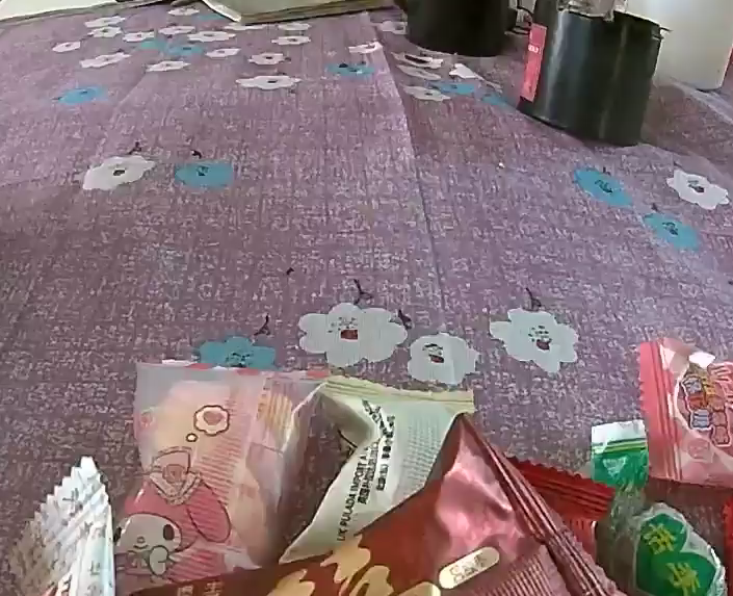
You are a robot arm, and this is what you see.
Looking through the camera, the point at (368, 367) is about 15.4 centimeters away.
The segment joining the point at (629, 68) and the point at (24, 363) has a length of 24.9 centimeters.
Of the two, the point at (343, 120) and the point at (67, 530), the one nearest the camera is the point at (67, 530).
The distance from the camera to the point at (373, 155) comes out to 23.1 centimeters.
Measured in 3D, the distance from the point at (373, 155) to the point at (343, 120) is 3.1 centimeters.
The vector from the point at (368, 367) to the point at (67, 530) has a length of 8.7 centimeters.
